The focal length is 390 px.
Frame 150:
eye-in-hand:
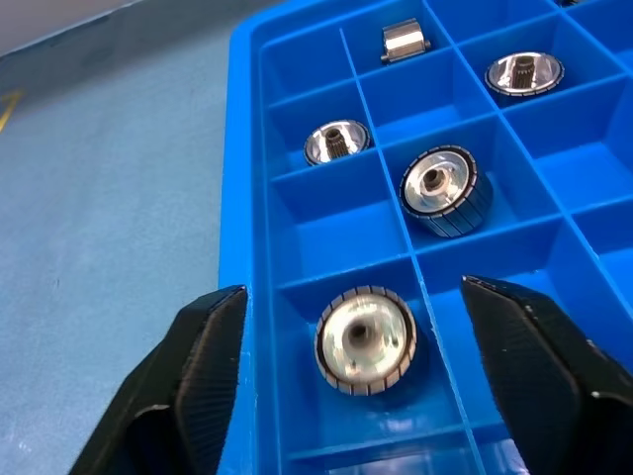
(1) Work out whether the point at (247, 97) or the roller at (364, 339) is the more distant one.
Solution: The point at (247, 97).
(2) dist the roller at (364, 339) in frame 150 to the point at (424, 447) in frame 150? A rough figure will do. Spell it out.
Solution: Four centimetres.
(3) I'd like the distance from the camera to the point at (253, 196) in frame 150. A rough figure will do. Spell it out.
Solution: Sixteen centimetres.
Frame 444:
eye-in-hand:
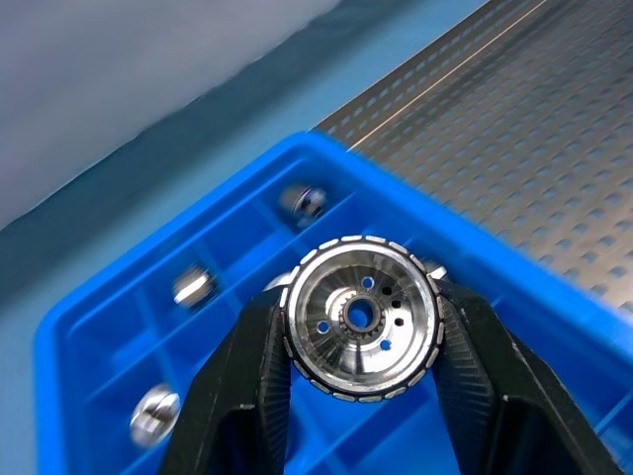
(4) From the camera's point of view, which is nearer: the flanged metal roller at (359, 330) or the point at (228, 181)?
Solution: The flanged metal roller at (359, 330).
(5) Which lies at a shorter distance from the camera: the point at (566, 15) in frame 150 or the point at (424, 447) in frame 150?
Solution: The point at (424, 447) in frame 150.
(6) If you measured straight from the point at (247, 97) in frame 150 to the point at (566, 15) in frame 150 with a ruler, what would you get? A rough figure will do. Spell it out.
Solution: Fifteen centimetres.
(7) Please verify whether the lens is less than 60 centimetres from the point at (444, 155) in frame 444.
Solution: Yes.
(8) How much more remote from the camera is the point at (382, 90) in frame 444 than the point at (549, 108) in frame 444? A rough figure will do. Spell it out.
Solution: Nine centimetres.
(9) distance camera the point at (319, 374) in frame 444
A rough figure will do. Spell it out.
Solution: Nine centimetres.
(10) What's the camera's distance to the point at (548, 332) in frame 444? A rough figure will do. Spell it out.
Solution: Seventeen centimetres.
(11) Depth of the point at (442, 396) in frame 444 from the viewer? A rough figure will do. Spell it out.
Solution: Eight centimetres.
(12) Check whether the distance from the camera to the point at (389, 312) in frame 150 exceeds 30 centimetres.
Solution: No.
